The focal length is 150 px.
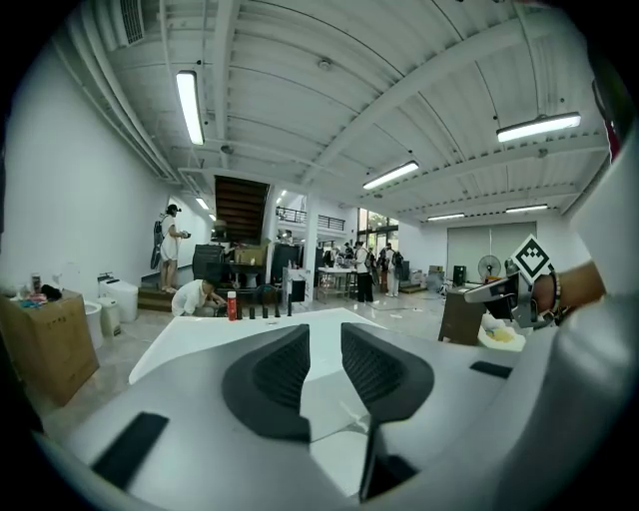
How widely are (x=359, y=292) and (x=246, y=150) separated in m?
3.835

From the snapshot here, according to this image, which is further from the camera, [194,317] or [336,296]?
[336,296]

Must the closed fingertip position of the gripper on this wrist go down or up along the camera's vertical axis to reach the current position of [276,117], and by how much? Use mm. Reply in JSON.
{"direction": "up", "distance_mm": 1844}

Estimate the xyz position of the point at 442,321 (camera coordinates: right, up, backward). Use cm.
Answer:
(146.6, -83.6, -144.1)

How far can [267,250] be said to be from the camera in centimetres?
309.9

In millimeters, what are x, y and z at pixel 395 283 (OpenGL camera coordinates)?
(2118, -885, -3999)

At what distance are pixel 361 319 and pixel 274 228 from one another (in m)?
2.684

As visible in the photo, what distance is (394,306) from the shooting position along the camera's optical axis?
316.7 cm

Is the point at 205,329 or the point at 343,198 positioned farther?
the point at 343,198

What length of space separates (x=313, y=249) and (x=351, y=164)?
1.934 meters

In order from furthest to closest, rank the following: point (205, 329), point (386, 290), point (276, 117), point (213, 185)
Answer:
1. point (386, 290)
2. point (213, 185)
3. point (276, 117)
4. point (205, 329)

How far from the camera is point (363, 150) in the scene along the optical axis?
7.023ft

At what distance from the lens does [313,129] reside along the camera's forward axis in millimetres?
1782

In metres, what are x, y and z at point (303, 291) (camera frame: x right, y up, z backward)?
(-0.352, -0.750, -2.830)

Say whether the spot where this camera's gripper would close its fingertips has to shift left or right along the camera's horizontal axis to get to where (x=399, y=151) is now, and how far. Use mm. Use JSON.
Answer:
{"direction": "right", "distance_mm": 1251}

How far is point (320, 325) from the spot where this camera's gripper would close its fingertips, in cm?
107.7

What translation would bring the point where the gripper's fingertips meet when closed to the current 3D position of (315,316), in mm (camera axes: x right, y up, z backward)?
(-62, -487, -1104)

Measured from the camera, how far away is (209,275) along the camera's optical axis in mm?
2061

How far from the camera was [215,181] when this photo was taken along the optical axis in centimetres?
275.4

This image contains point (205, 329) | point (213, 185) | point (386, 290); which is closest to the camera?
point (205, 329)

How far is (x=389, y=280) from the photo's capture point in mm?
4077

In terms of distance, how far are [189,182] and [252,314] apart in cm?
351.9

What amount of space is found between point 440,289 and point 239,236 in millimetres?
6779

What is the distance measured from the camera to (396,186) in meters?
3.073

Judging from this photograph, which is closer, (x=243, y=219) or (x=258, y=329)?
(x=258, y=329)

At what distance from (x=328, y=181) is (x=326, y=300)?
9.284 feet

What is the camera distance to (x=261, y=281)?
3.030 meters
